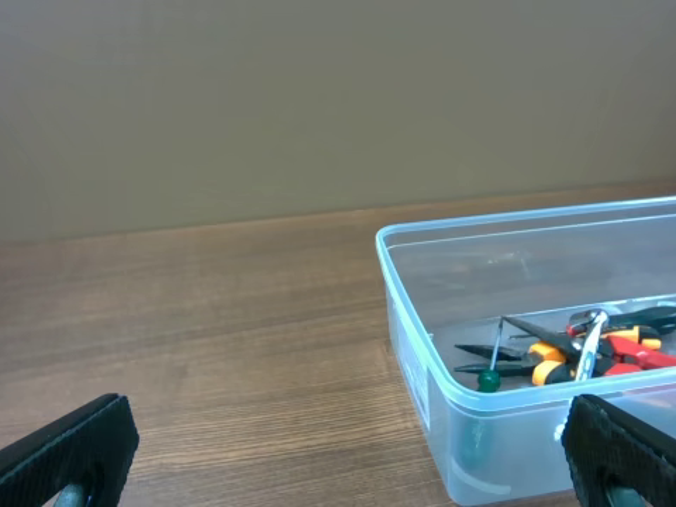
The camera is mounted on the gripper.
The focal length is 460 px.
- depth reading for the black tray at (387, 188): no black tray visible
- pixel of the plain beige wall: (326, 113)
